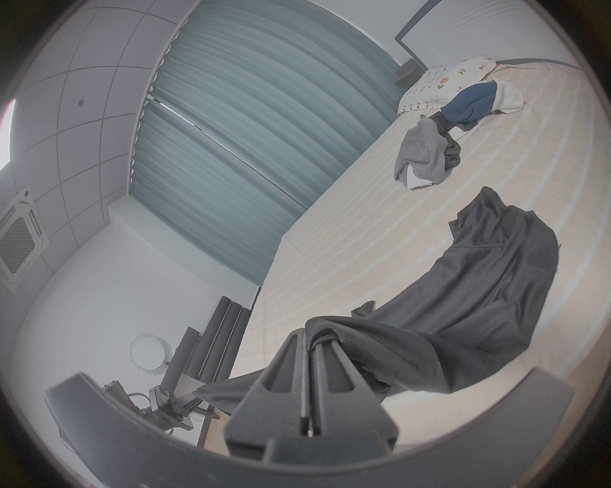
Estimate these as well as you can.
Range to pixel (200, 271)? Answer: around 220.8 cm
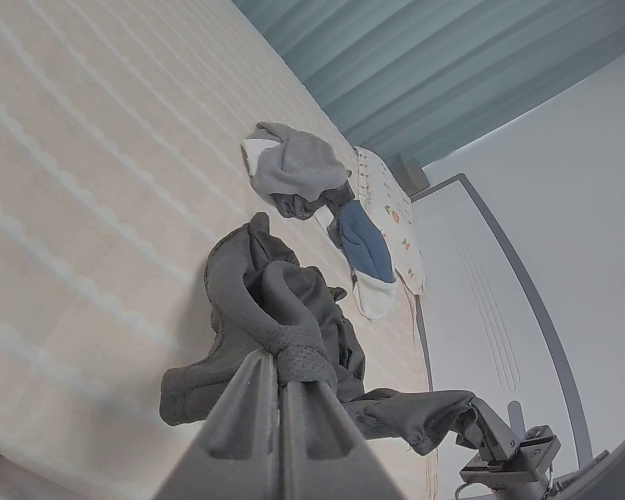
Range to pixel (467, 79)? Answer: around 130.5 cm
